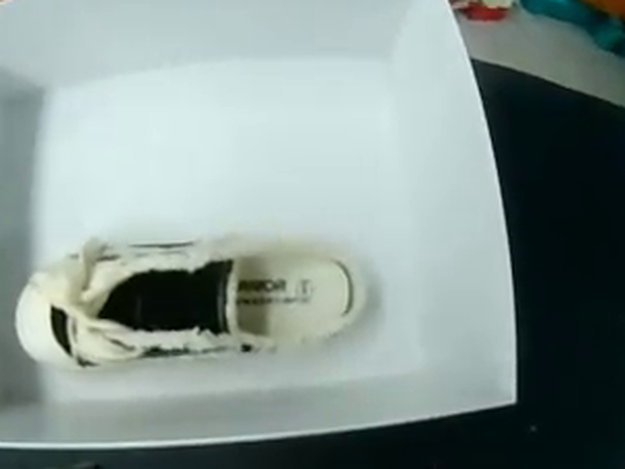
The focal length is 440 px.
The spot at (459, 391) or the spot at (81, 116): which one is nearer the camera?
spot at (459, 391)
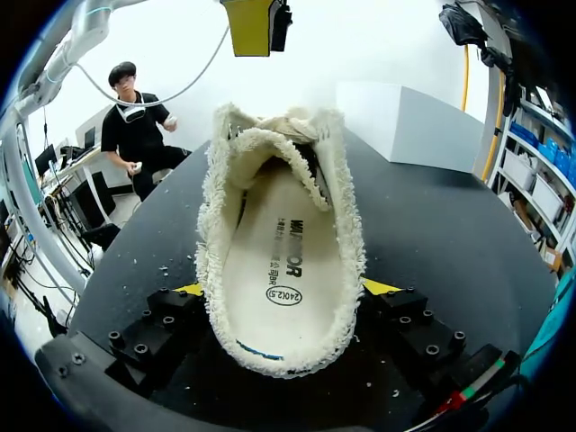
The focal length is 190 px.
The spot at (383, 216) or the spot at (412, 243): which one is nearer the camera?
spot at (412, 243)
